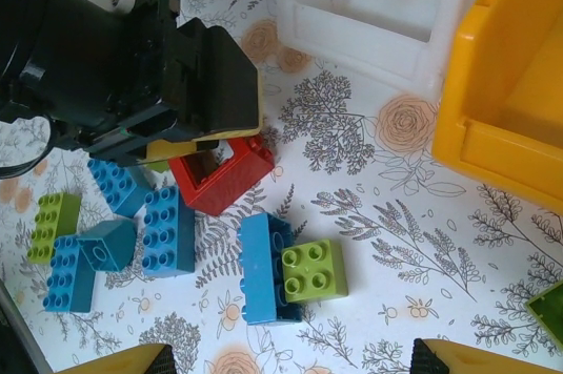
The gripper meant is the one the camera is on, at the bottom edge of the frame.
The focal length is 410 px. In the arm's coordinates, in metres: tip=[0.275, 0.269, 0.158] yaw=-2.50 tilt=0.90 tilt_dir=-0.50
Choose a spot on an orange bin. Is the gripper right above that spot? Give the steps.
Orange bin: pixel (529, 123)
Where the gripper would land: (418, 355)
Error right in the image ~ 0.072 m
Error up in the image ~ 0.113 m
Image right, in the arm's axes = (cos(yaw), sin(yaw)) = (cos(-2.50), sin(-2.50)) = (-0.801, -0.598)
Image up, in the arm's axes = (-sin(yaw), cos(yaw)) = (0.598, -0.801)
Move = error right * image right + error up * image up = 0.072 * (-0.801, -0.598) + 0.113 * (0.598, -0.801) = (0.010, -0.134) m
Goal = tip + move = (0.275, 0.269) + (0.010, -0.134) = (0.285, 0.135) m
Length of the move = sqrt(0.010**2 + (-0.134)**2) = 0.134 m
Lined up (within 0.02 m)? 0.134 >= 0.02, so no
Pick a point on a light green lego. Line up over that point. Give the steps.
Light green lego: pixel (314, 275)
Where the gripper would land: (418, 355)
Error right in the image ~ -0.047 m
Error up in the image ~ 0.043 m
Image right, in the arm's axes = (cos(yaw), sin(yaw)) = (cos(-2.50), sin(-2.50)) = (-0.801, -0.598)
Image up, in the arm's axes = (-sin(yaw), cos(yaw)) = (0.598, -0.801)
Move = error right * image right + error up * image up = -0.047 * (-0.801, -0.598) + 0.043 * (0.598, -0.801) = (0.063, -0.006) m
Goal = tip + move = (0.275, 0.269) + (0.063, -0.006) = (0.338, 0.263) m
Length of the move = sqrt(0.063**2 + (-0.006)**2) = 0.063 m
Lined up to begin with (within 0.02 m)? 0.063 >= 0.02, so no
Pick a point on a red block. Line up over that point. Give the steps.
Red block: pixel (208, 193)
Where the gripper would land: (418, 355)
Error right in the image ~ -0.119 m
Error up in the image ~ 0.104 m
Image right, in the arm's axes = (cos(yaw), sin(yaw)) = (cos(-2.50), sin(-2.50)) = (-0.801, -0.598)
Image up, in the arm's axes = (-sin(yaw), cos(yaw)) = (0.598, -0.801)
Move = error right * image right + error up * image up = -0.119 * (-0.801, -0.598) + 0.104 * (0.598, -0.801) = (0.158, -0.012) m
Goal = tip + move = (0.275, 0.269) + (0.158, -0.012) = (0.433, 0.257) m
Length of the move = sqrt(0.158**2 + (-0.012)**2) = 0.158 m
Lined up to begin with (within 0.02 m)? 0.158 >= 0.02, so no
